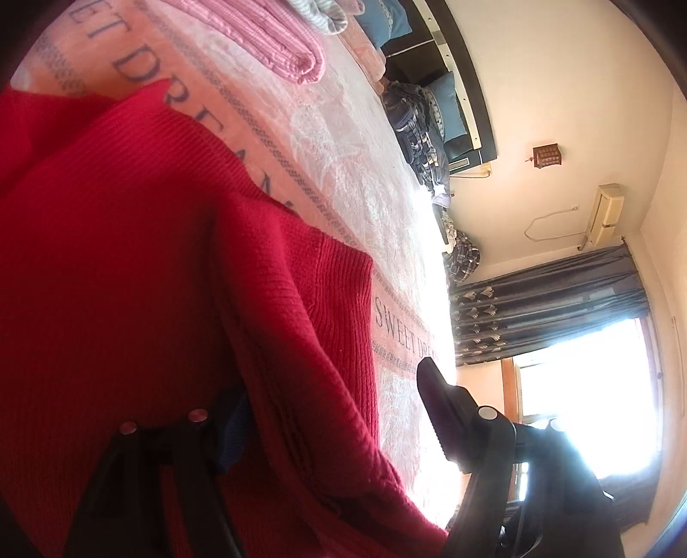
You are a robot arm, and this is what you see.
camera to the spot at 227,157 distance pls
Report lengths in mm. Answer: 140 mm.
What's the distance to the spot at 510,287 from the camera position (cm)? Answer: 241.7 cm.
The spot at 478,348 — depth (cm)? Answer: 231.5 cm.
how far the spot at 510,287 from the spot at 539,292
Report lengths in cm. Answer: 34.5 cm.
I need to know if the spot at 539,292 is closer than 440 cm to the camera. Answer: Yes.
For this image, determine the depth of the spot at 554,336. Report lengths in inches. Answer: 74.8 in.
